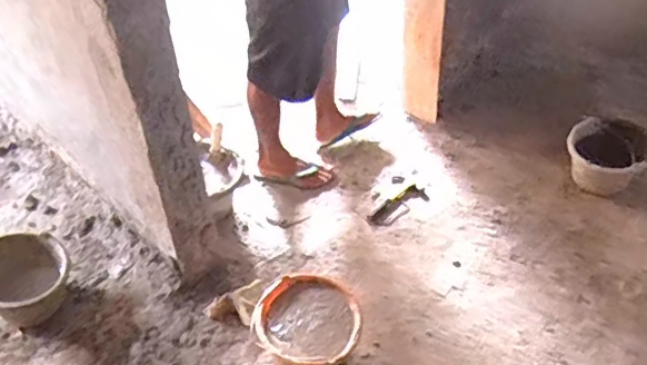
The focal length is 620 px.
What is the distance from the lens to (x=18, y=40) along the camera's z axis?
1.493 m

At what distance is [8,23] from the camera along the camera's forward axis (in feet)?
4.854

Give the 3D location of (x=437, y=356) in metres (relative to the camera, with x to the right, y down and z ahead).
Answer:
(0.275, 0.420, 1.500)

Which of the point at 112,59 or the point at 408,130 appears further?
the point at 408,130

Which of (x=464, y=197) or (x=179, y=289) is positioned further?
(x=464, y=197)

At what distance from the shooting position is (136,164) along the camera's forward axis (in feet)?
4.404

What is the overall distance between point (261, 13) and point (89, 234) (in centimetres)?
78.8

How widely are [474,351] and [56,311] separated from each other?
105.7 cm

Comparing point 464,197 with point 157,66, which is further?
point 464,197

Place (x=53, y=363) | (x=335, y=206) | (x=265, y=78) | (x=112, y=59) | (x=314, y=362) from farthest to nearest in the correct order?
(x=335, y=206)
(x=265, y=78)
(x=53, y=363)
(x=314, y=362)
(x=112, y=59)

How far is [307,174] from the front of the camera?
1892 mm

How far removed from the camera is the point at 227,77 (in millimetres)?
1833

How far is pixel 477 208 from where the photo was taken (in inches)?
72.44

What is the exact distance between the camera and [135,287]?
1617mm

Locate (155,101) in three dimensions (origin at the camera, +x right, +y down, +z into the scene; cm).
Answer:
(-32.7, -15.7, 120.8)

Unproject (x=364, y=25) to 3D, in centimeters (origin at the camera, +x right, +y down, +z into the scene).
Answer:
(12.7, -49.1, 193.9)

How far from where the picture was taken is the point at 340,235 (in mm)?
1746

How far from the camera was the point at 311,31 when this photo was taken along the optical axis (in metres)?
1.587

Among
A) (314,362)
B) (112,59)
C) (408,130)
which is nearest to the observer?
(112,59)

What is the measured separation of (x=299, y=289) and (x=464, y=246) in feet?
1.770

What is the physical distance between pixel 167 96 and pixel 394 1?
2.942ft

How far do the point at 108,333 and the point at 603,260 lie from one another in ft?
4.348

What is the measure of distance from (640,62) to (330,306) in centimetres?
163.6
